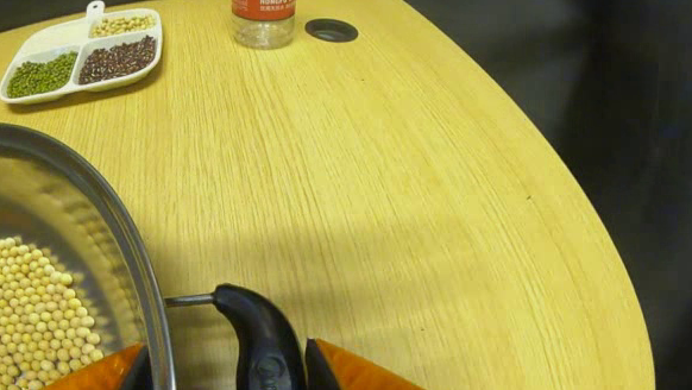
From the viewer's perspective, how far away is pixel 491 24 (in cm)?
53.0

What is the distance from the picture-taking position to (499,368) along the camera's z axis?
0.596ft

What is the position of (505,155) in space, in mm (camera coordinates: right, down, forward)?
(133, -35, 293)

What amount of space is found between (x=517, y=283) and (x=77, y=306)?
25.1cm

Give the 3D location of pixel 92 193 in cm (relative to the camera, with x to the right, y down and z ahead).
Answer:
(-9.8, -0.1, 12.5)

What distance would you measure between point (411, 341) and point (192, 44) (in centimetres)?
34.1

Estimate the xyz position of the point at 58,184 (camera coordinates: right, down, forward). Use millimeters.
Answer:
(-127, -5, 135)

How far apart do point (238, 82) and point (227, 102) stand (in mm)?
31

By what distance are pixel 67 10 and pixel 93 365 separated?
1.636 ft

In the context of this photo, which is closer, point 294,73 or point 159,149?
point 159,149

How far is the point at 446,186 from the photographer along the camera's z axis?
10.13 inches

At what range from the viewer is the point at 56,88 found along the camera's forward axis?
0.785 ft

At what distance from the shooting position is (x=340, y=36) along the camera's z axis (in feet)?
1.208

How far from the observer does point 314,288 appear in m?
0.192

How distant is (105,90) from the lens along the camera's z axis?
263 millimetres

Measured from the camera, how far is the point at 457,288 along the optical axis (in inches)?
8.21

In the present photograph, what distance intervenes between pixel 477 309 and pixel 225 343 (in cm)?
13.8

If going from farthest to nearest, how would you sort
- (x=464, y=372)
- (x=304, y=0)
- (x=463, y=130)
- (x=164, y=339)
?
(x=304, y=0) > (x=463, y=130) > (x=464, y=372) > (x=164, y=339)

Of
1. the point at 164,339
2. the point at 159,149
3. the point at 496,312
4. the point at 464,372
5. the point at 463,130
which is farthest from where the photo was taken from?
the point at 463,130

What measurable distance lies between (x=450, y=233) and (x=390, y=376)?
0.423 ft

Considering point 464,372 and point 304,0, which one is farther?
point 304,0

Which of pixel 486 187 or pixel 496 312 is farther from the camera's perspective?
pixel 486 187

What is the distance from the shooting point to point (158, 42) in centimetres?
29.3
